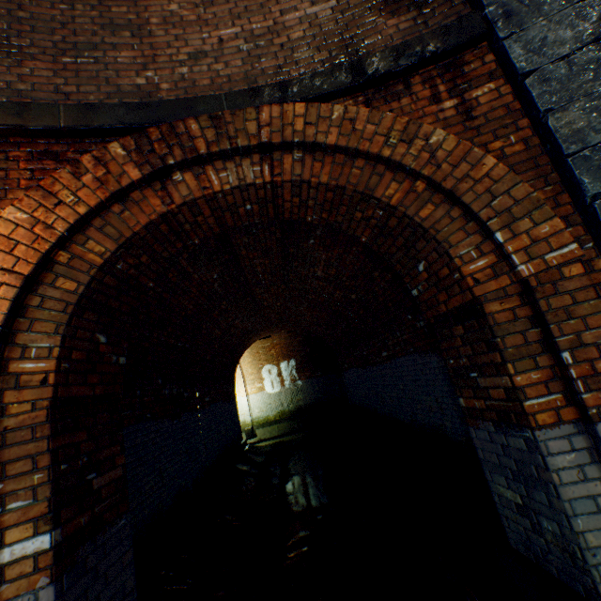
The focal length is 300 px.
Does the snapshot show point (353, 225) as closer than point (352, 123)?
No

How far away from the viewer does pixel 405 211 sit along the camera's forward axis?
261 cm

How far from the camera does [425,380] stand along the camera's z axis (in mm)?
5156

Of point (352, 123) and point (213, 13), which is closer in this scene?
point (352, 123)

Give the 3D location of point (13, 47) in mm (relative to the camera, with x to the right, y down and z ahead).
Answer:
(-2655, -2342, 2781)

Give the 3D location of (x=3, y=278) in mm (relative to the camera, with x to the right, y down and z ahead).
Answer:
(-2052, -152, 2074)

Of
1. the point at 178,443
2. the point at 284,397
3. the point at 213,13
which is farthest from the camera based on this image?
the point at 284,397

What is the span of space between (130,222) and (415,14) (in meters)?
3.39

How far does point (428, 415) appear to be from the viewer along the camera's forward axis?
5379mm

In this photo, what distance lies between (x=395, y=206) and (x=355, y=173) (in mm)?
483

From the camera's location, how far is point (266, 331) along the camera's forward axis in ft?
44.0

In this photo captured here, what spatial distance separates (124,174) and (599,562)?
14.3 ft

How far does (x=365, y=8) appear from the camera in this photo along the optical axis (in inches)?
122

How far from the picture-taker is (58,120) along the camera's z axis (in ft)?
8.41

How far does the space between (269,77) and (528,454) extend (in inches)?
159

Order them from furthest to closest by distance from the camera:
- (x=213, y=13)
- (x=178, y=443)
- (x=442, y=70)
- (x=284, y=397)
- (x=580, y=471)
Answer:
(x=284, y=397)
(x=178, y=443)
(x=213, y=13)
(x=442, y=70)
(x=580, y=471)

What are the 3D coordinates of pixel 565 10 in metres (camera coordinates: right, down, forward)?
(2.08, -2.27, 2.35)

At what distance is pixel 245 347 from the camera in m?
13.0

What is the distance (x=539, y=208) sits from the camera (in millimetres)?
2215

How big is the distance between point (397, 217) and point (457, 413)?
128 inches

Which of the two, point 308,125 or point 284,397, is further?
point 284,397

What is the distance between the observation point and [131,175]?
252 cm

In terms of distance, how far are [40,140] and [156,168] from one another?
1022 millimetres
